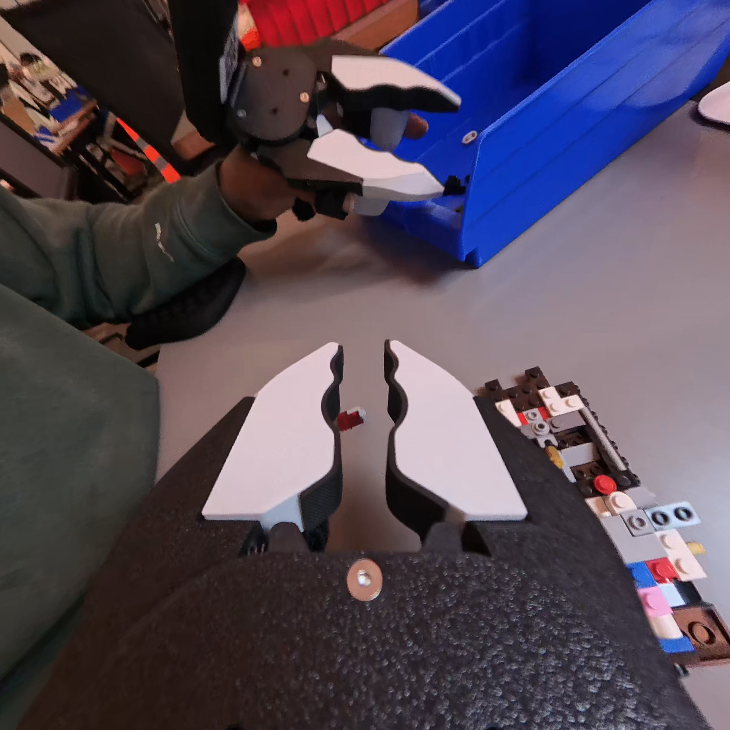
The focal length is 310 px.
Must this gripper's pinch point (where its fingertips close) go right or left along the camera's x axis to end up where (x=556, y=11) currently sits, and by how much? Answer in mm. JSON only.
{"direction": "right", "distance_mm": 195}

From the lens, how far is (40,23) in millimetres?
690

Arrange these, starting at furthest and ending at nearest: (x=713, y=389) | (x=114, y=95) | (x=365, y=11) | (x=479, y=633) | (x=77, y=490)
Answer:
(x=114, y=95) > (x=365, y=11) > (x=77, y=490) > (x=713, y=389) > (x=479, y=633)

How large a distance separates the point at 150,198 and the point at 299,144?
195 mm

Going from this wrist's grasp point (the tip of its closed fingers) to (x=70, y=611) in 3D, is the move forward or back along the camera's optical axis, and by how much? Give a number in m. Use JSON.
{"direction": "forward", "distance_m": 0.039}

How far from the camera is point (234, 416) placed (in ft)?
0.287

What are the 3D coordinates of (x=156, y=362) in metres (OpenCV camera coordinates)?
(-0.243, -0.002, 0.357)

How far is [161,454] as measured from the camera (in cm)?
26.4

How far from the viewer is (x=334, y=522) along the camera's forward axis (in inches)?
7.27

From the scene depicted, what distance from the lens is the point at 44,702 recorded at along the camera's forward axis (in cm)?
4.1

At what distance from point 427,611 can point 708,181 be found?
0.329m

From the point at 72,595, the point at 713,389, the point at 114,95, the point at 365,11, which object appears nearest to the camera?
the point at 713,389

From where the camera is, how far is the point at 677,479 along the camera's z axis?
14.1 cm

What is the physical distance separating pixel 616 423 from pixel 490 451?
131mm

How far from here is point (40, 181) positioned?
55.8cm

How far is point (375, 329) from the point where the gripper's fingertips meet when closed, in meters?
0.110

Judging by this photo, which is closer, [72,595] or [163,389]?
[72,595]

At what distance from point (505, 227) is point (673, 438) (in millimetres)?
165

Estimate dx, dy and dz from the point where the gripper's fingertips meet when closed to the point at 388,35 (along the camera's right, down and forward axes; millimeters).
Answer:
(41, -562, 386)

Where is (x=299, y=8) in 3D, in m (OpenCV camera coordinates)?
(-0.115, -0.626, 0.538)

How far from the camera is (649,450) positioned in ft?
0.492

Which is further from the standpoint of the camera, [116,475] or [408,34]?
[408,34]

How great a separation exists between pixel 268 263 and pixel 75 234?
18.6 centimetres

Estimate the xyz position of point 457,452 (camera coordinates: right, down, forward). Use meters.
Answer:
(0.023, 0.022, 0.077)

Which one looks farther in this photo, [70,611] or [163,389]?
[163,389]

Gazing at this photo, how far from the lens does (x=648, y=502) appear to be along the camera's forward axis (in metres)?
0.126

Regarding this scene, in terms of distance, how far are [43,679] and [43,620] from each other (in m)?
0.035
